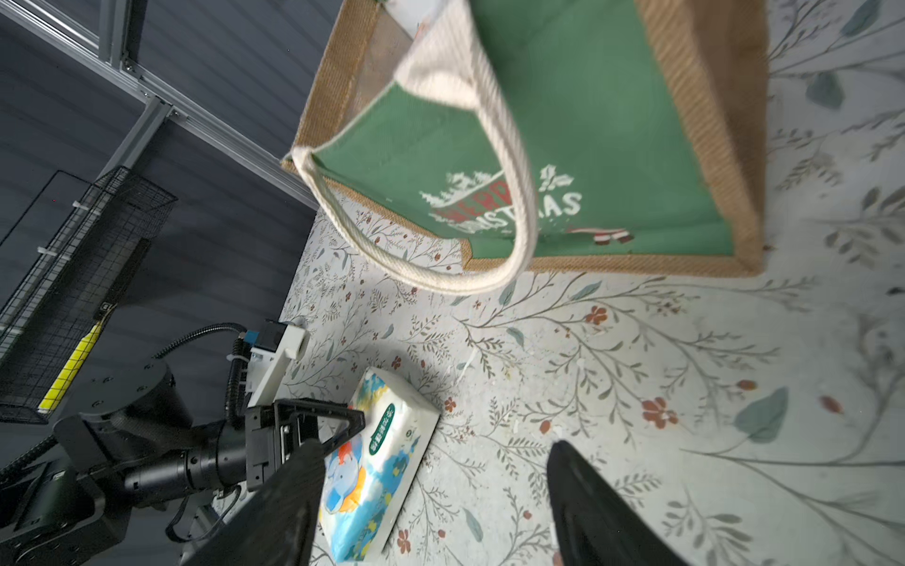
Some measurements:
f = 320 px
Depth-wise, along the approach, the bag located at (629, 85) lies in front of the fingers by eight centimetres.
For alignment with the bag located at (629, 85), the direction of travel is right.
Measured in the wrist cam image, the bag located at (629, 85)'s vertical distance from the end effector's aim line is ten centimetres up.
